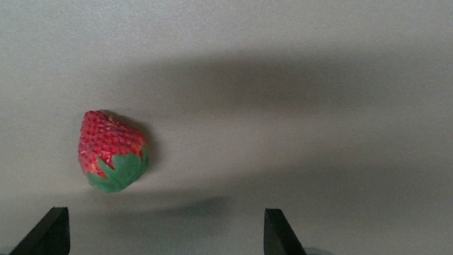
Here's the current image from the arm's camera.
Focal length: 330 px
From the wrist camera's point of view, how high or low is the strawberry located at (112, 155) relative to the gripper's aim? In centimetres, please. Don't use digits.
four centimetres up
How far to the left or right of where the gripper is pointing is the strawberry located at (112, 155)? In centimetres, please. Don't use digits.
two centimetres left
Depth reading at the strawberry located at (112, 155)? In centimetres, please. Don't use digits.
fourteen centimetres
